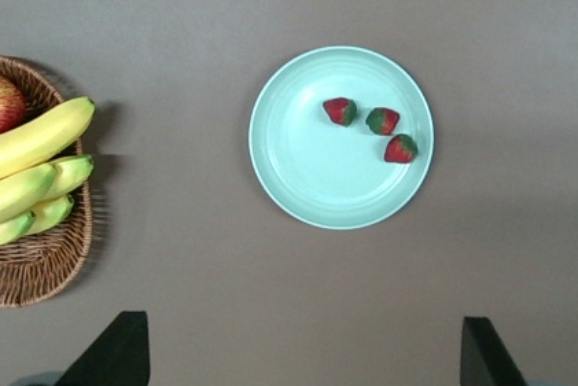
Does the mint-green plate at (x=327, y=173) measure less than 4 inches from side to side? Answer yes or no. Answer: no
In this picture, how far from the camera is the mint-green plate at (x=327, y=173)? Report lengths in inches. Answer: 23.5 inches.
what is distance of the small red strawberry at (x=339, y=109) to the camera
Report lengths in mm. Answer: The small red strawberry at (x=339, y=109) sits about 562 millimeters away.
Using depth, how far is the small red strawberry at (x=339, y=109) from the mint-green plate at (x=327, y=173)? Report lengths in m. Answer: Straight line: 0.079 meters.
